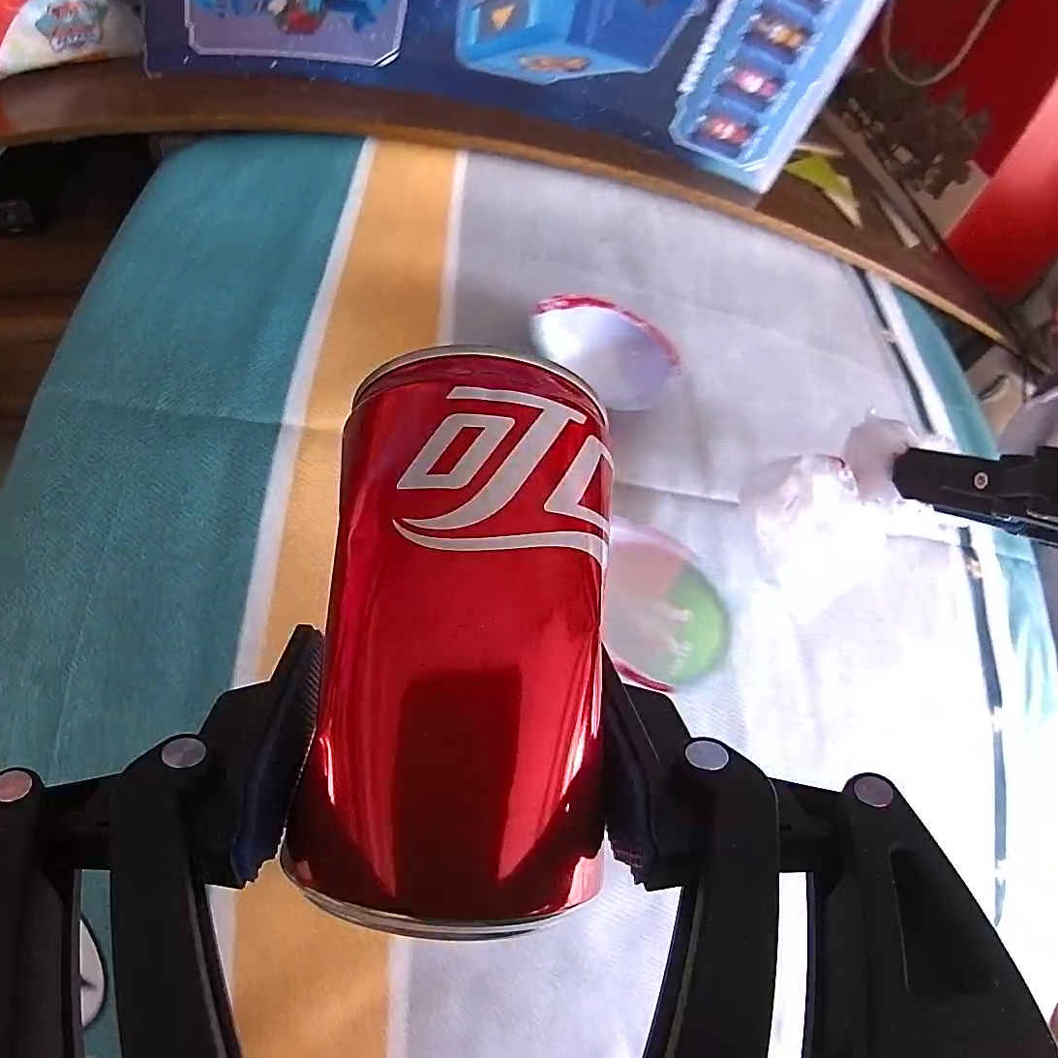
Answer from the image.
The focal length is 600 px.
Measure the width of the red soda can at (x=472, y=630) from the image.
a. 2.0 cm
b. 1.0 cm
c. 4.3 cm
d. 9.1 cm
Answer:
c.
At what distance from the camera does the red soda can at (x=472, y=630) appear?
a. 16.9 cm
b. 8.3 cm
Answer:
b.
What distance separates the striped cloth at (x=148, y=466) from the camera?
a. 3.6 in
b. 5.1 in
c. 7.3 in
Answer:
c.
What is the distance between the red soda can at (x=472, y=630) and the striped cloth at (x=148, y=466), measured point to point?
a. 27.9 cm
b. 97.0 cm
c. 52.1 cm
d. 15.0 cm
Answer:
d.
